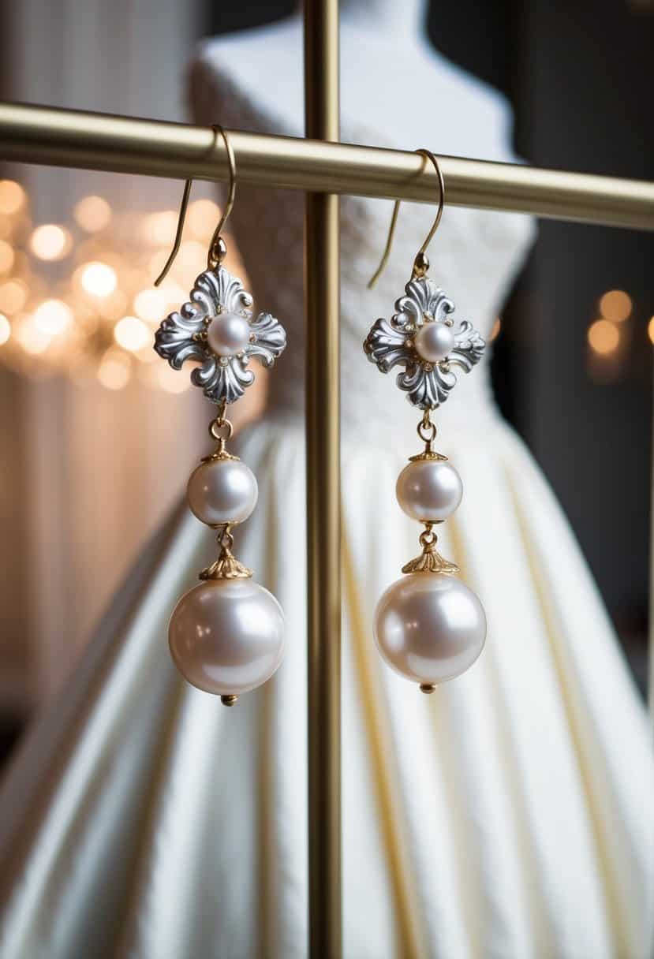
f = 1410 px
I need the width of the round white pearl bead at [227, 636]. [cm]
1.4 cm.
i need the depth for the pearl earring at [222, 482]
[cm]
16.7 cm.
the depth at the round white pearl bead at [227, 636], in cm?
16.7 cm.
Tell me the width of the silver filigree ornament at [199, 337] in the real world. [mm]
15 mm.
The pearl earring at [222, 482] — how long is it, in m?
0.069 m.
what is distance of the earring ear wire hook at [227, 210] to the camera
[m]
0.162 m.
